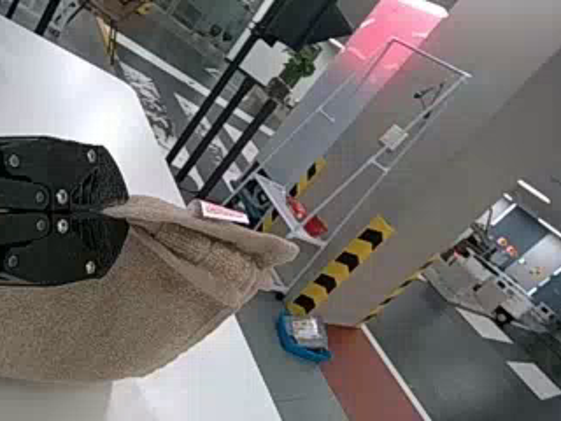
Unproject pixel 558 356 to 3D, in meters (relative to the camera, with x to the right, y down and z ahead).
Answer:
(6.218, 3.292, 8.916)

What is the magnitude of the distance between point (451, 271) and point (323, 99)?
16.048ft

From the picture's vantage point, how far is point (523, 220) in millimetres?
9557

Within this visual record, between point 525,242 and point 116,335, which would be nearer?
point 116,335

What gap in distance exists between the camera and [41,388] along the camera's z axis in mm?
255

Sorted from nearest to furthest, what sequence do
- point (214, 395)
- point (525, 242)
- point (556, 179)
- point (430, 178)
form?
point (214, 395) → point (430, 178) → point (556, 179) → point (525, 242)

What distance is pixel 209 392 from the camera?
364 millimetres

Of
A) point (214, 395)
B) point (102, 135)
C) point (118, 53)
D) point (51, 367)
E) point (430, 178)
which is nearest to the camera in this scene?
point (51, 367)

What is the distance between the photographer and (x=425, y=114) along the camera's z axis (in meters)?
2.120

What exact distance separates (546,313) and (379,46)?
10.349 m

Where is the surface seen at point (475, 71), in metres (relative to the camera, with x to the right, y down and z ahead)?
(1.004, -0.720, 2.016)

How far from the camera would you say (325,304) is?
2360mm

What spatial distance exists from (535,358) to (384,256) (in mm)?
6674

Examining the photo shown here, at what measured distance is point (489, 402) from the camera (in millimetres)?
3634

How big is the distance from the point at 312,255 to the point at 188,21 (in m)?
9.255

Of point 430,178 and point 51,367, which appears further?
point 430,178

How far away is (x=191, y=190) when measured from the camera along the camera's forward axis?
2.718 metres

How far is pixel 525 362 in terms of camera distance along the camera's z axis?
6238 mm

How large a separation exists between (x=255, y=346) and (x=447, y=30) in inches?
79.92

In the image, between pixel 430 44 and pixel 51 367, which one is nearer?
pixel 51 367

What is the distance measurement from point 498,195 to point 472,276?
4.354 m

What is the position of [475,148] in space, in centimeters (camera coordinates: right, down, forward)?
(99.3, -31.8, 200.0)

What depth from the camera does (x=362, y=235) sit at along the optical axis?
2.184 m
